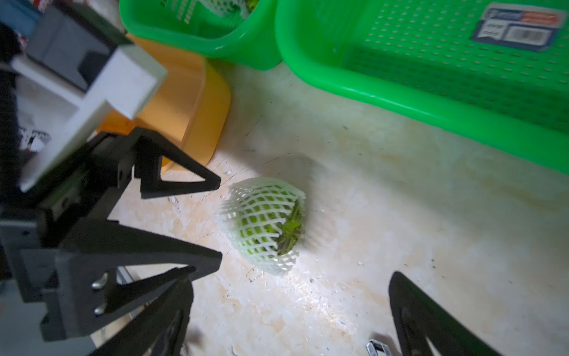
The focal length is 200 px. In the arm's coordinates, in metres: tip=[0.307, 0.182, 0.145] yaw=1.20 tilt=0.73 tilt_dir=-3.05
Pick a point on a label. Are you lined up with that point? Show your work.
Label: pixel (518, 26)
Going straight down, the gripper lands at: (333, 246)
Gap right in the image ≈ 0.169 m
Gap up in the image ≈ 0.186 m
Image right, in the arm's axes = (cos(yaw), sin(yaw)) = (cos(1.20), sin(1.20)) = (0.362, 0.932)
Image up, in the arm's axes = (-sin(yaw), cos(yaw)) = (-0.932, 0.362)
Move = gap right * image right + gap up * image up = 0.169 * (0.362, 0.932) + 0.186 * (-0.932, 0.362) = (-0.112, 0.225) m
Goal = tip + move = (0.307, 0.182) + (-0.112, 0.225) = (0.195, 0.407) m
Distance to move = sqrt((-0.112)^2 + 0.225^2) = 0.251 m
Lined up (within 0.02 m)? 0.251 >= 0.02, so no
